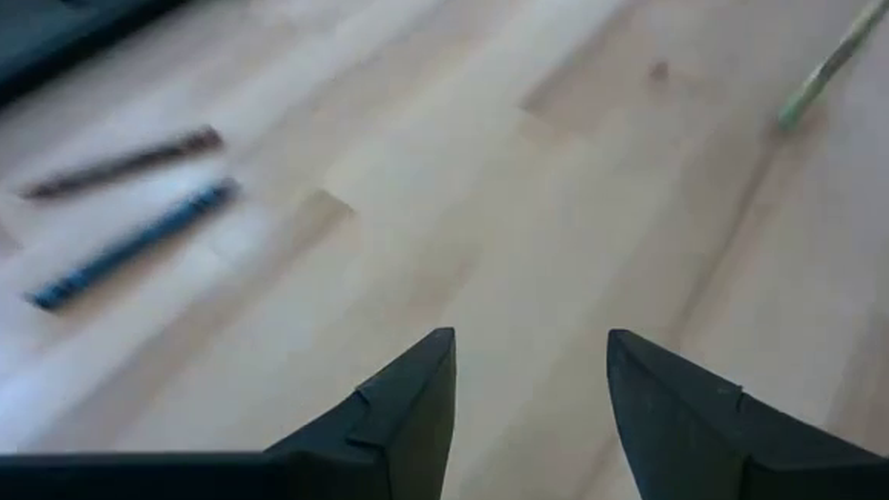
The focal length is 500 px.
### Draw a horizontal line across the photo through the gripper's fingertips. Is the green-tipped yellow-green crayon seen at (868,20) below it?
No.

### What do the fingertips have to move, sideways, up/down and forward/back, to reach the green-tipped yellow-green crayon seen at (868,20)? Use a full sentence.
To touch the green-tipped yellow-green crayon seen at (868,20), the robot must shift its gripper 207 mm right, 90 mm up and 217 mm forward.

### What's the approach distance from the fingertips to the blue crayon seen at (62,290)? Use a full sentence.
Looking down the gripper's axis, the fingertips are behind the blue crayon seen at (62,290) by 90 mm.

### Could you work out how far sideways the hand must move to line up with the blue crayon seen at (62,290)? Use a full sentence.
The TCP must translate sideways to align with the blue crayon seen at (62,290), by 186 mm left.

